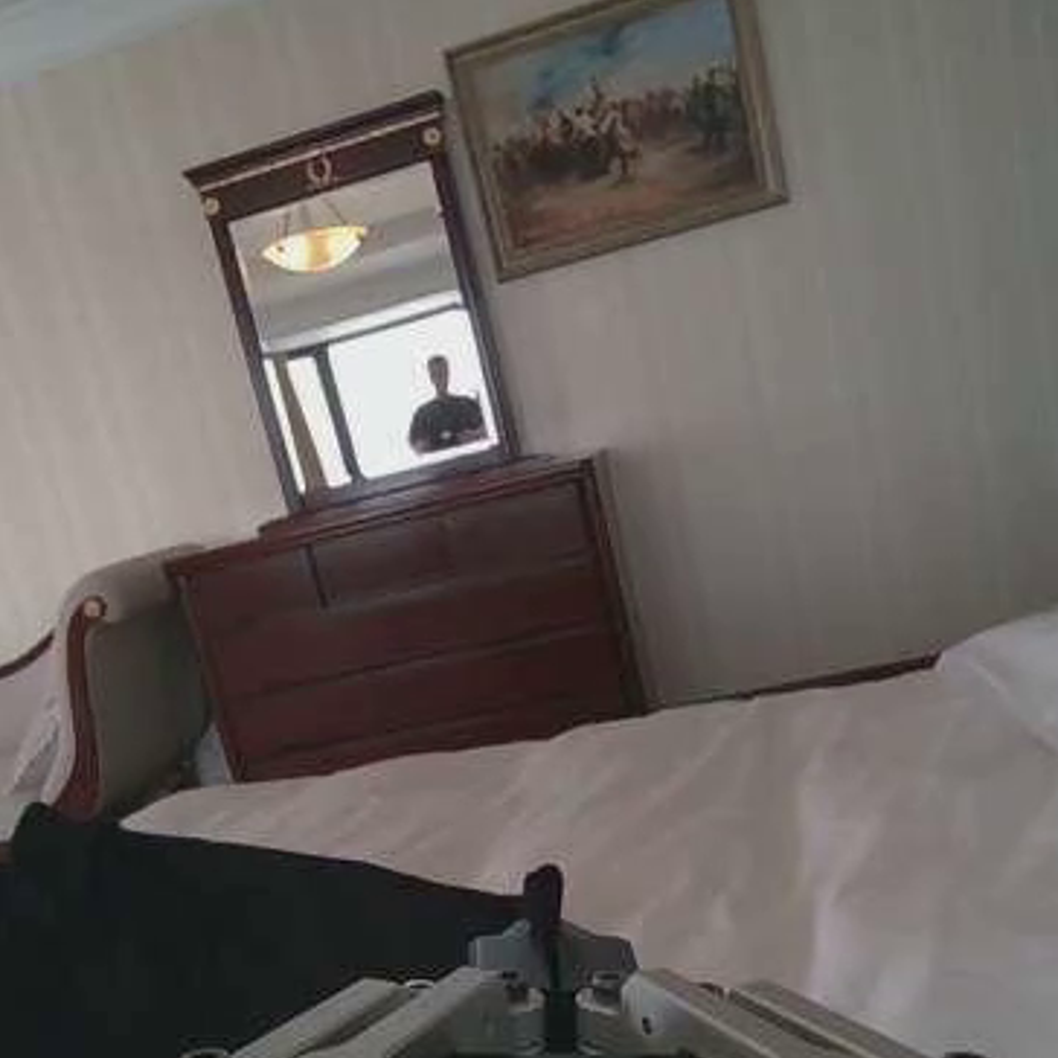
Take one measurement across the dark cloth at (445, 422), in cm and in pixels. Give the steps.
Real size ≈ 20.8 cm
Endpoints: (411, 422), (483, 422)
Size in the image = 483 - 411 = 72 px
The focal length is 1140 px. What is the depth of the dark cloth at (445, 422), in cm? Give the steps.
Depth = focal length · real size / size in the image = 1140 · 20.8 / 72 = 329.3 cm
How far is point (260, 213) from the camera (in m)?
3.148
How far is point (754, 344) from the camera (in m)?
3.095
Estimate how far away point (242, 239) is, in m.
3.172
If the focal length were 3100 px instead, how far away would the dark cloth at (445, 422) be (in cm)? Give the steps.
Depth = focal length · real size / size in the image = 3100 · 20.8 / 72 = 895.6 cm
